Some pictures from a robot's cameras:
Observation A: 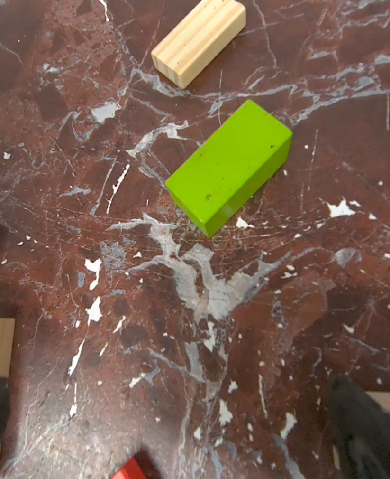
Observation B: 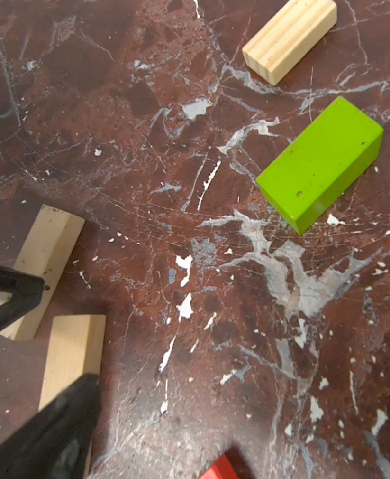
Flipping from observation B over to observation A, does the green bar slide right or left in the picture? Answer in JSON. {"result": "left"}
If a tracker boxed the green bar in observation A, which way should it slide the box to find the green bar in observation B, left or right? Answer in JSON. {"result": "right"}
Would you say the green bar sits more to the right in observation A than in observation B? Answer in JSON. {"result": "no"}
